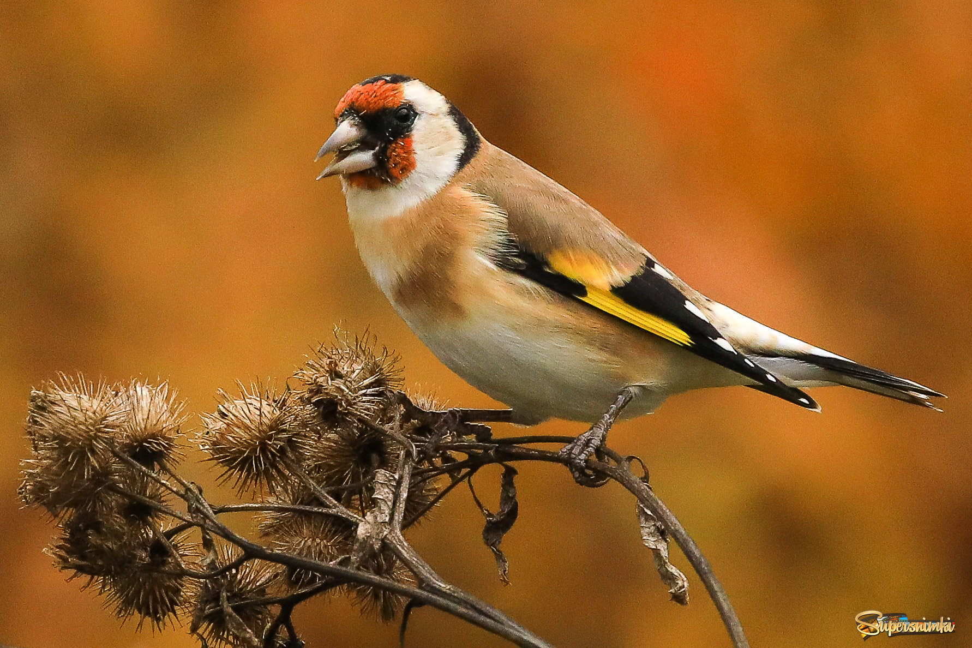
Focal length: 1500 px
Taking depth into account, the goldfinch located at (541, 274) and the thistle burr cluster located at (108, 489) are 9.6 centimeters apart.
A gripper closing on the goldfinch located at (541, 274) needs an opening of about 4.2 centimeters.
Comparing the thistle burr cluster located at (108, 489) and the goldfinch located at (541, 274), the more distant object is the goldfinch.
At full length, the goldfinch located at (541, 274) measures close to 13.0 centimeters.
